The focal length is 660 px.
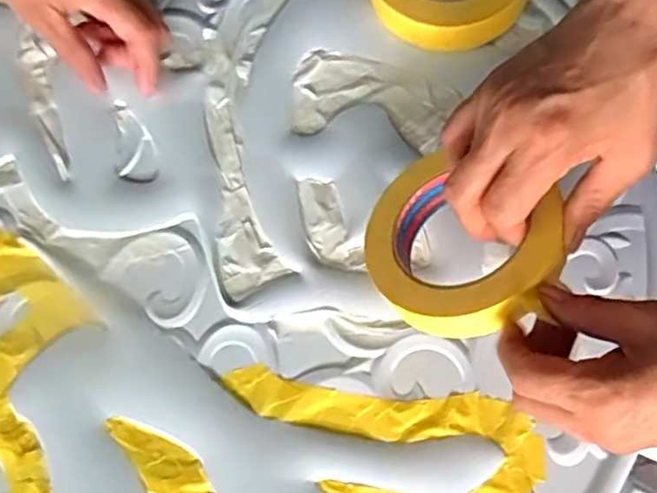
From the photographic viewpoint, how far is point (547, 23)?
49.8 centimetres

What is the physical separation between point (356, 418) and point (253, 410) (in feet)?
0.215

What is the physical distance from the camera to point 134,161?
0.508m

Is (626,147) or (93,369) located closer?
(626,147)

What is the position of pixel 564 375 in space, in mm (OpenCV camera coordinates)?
(107, 58, 281)

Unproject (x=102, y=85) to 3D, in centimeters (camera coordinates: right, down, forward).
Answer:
(-14.6, -10.4, 50.8)

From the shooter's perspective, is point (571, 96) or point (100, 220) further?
point (100, 220)

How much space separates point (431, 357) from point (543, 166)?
6.22 inches

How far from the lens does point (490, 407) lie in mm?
397

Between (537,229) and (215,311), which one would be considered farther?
(215,311)

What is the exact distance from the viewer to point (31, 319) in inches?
18.71

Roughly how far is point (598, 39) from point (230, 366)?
285mm

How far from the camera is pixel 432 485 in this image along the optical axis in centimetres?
38.4

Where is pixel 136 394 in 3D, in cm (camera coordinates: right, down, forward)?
(-11.9, 9.7, 44.3)

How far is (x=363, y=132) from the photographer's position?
18.83 inches

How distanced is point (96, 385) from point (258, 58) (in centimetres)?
25.5

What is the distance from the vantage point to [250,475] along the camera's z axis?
404mm

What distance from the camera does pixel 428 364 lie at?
41.5 centimetres

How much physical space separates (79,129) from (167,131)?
0.063 meters

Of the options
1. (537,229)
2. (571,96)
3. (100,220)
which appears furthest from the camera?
(100,220)

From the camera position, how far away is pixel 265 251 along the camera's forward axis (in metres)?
0.461

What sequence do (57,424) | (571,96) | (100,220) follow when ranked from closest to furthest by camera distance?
(571,96) < (57,424) < (100,220)

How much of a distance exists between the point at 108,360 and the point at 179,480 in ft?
0.305
